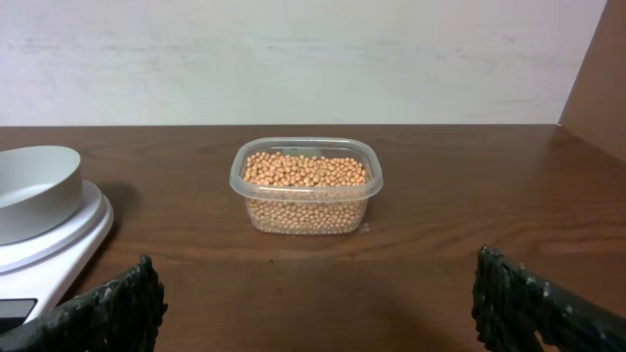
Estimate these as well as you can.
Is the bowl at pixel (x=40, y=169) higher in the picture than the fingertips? Yep.
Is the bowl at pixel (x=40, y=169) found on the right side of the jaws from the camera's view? Nope.
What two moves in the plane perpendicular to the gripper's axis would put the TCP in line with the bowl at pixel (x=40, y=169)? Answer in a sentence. Aligning the claw with the bowl at pixel (x=40, y=169) in the gripper's frame takes 28.0 cm left and 5.9 cm down.
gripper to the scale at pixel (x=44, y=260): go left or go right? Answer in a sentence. In this image, the scale sits on the gripper's left.
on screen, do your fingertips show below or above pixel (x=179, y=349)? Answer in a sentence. In the photo, the fingertips are above pixel (x=179, y=349).
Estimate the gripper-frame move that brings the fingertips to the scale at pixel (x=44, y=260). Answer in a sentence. The fingertips will meet the scale at pixel (x=44, y=260) after a gripper-frame move of 23.5 cm left, 11.2 cm down and 14.6 cm forward.
